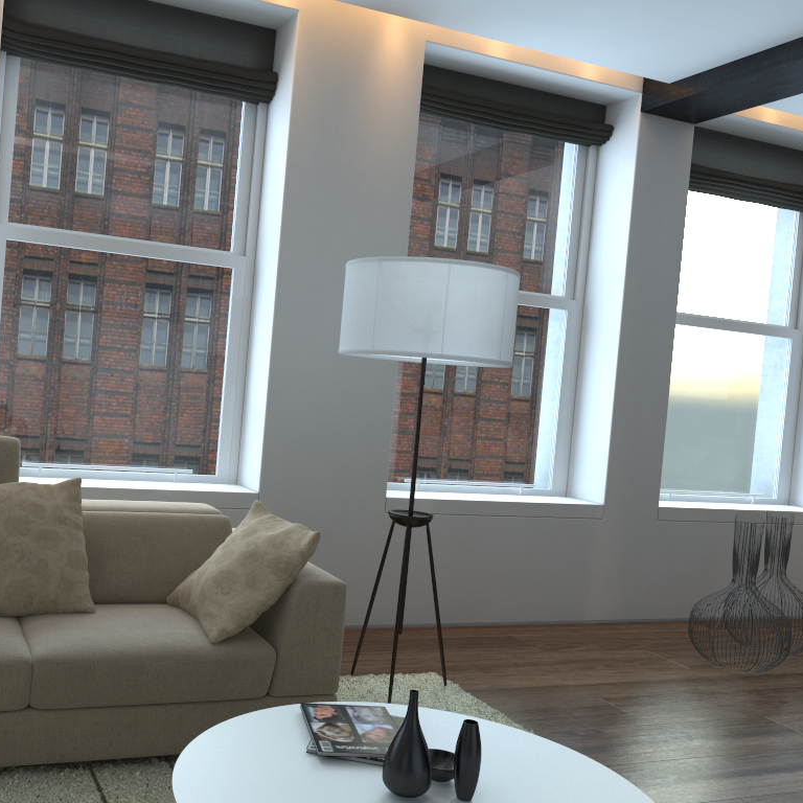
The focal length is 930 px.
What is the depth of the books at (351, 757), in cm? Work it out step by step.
Endpoints: (305, 748), (403, 719)
Physical span ≈ 24.3 cm
Span in the image = √((403 - 305)² + (748 - 719)²) = 102 px
Depth = focal length × physical span / span in the image = 930 × 24.3 / 102 = 221.6 cm
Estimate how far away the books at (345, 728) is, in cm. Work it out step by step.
Endpoints: (302, 712), (402, 719)
Physical span ≈ 23.8 cm
Span in the image = √((402 - 302)² + (719 - 712)²) = 100 px
Depth = focal length × physical span / span in the image = 930 × 23.8 / 100 = 221.3 cm
